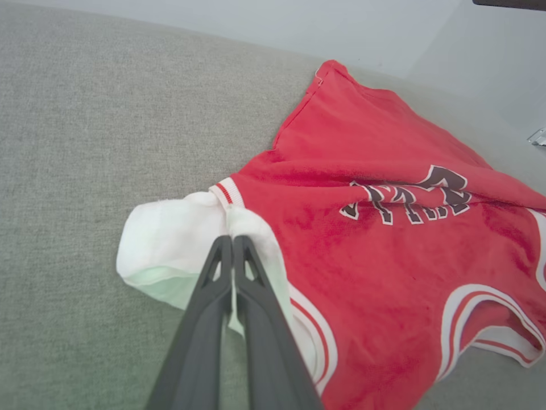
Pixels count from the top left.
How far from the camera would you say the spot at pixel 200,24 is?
Around 48.1 cm
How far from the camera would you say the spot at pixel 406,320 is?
Around 17.5 cm
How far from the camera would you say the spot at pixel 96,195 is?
Around 15.1 cm
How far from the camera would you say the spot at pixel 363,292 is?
Around 17.8 cm
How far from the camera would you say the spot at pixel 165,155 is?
Around 18.3 cm
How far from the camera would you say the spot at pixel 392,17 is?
Around 60.8 cm
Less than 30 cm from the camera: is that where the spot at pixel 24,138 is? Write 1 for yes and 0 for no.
1
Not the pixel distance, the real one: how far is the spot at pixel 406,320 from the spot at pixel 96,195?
Around 19.6 cm
